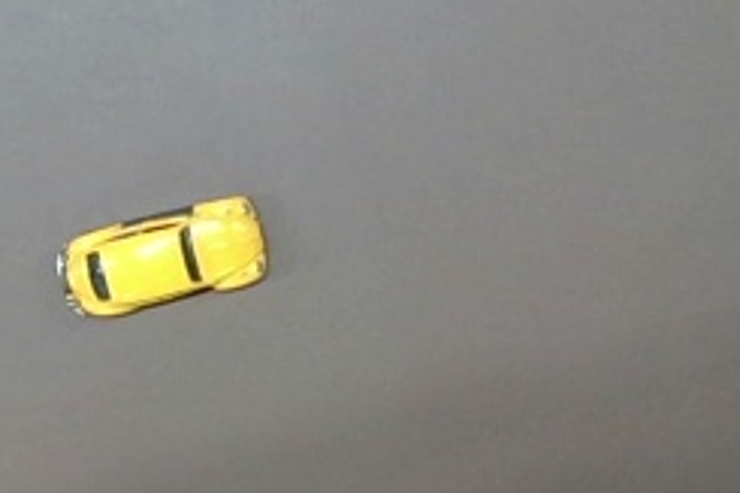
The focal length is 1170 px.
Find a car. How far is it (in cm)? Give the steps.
Position in the image: (164, 258)
Edges: (65, 284), (264, 235)
Apparent size = √((264 − 65)² + (284 − 235)²) = 205 px
Actual size ≈ 10.9 cm
Distance = focal length × actual size / apparent size = 1170 × 10.9 / 205 = 62.2 cm
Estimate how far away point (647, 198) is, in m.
0.63
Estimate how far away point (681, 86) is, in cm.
61.8
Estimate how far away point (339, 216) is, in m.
0.63
